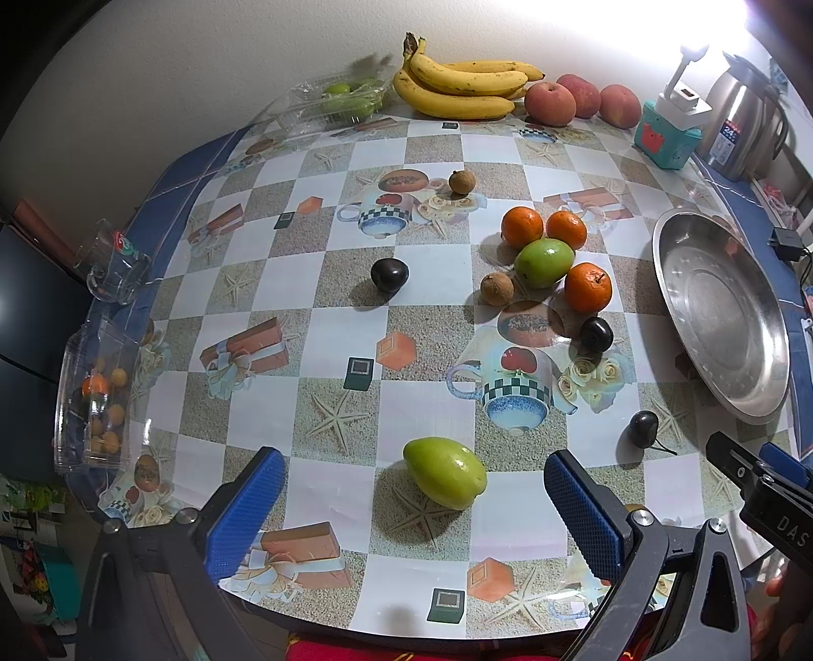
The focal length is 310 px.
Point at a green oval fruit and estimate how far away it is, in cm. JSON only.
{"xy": [444, 469], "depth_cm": 16.7}
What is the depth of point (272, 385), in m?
0.235
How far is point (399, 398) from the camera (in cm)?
21.9
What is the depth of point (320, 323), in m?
0.249
